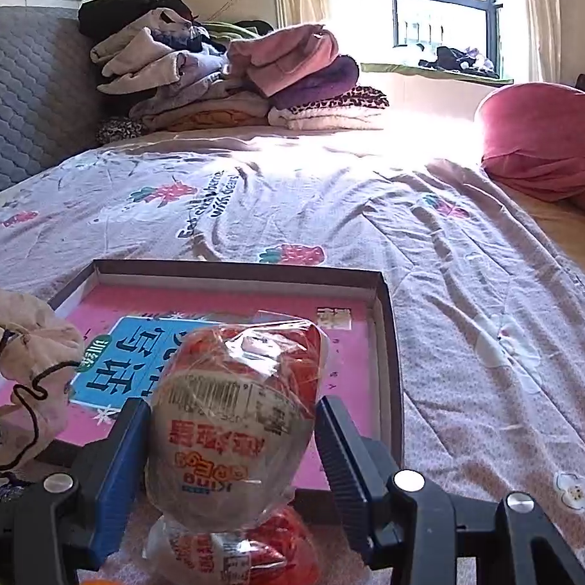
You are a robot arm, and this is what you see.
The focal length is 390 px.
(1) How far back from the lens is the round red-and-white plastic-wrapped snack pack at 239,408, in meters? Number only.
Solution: 0.101
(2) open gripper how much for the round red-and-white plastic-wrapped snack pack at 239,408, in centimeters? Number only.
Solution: 4.7
